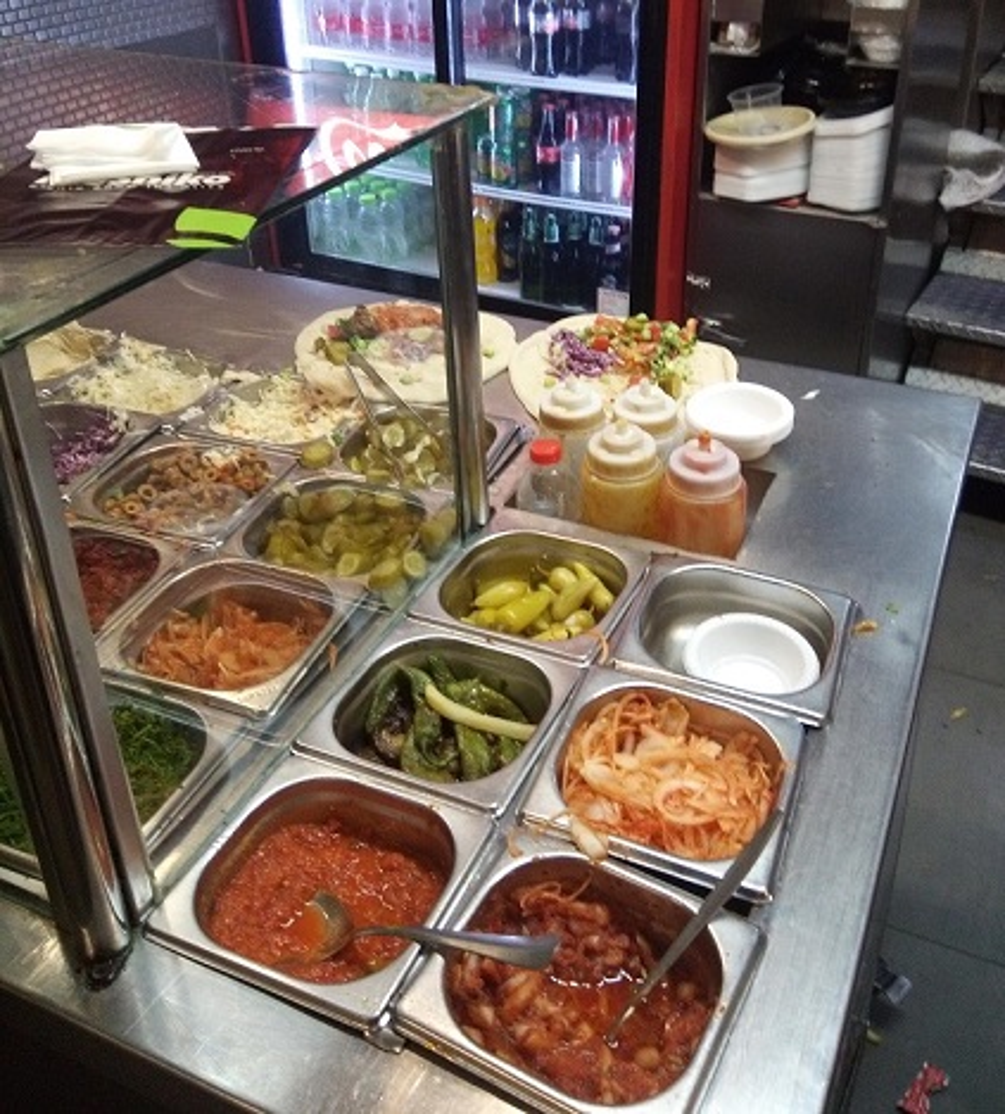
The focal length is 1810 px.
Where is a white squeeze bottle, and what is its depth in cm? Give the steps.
Location: (571, 426)
Edge pixels: (569, 381), (576, 518)
Size in pixels = sqrt((576 - 569)**2 + (518 - 381)**2) = 137 px
Actual size ~ 11.5 cm
Distance from the camera = focal length * actual size / size in pixels = 1810 * 11.5 / 137 = 151.9 cm
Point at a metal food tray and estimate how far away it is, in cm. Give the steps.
Location: (305, 806)
Edge pixels: (169, 946), (483, 813)
Size in pixels = sqrt((483 - 169)**2 + (946 - 813)**2) = 341 px
Actual size ~ 22.2 cm
Distance from the camera = focal length * actual size / size in pixels = 1810 * 22.2 / 341 = 117.8 cm
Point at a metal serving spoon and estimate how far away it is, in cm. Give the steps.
Location: (428, 937)
Edge pixels: (324, 925), (554, 953)
Size in pixels = sqrt((554 - 324)**2 + (953 - 925)**2) = 232 px
Actual size ~ 13.8 cm
Distance from the camera = focal length * actual size / size in pixels = 1810 * 13.8 / 232 = 107.7 cm
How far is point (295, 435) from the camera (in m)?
1.538
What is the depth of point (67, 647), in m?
1.019
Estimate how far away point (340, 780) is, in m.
1.210
